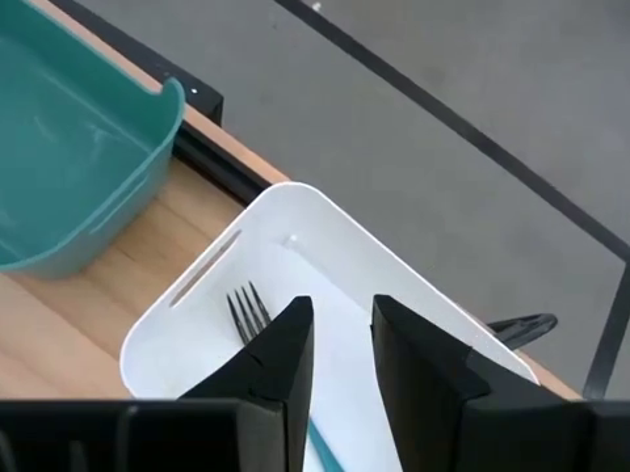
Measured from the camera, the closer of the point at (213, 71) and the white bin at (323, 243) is the white bin at (323, 243).
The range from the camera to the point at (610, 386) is four feet.
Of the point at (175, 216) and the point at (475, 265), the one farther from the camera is the point at (475, 265).
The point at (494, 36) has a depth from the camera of six feet.
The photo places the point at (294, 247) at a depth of one foot.
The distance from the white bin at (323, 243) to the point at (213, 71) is four feet.
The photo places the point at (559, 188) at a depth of five feet.
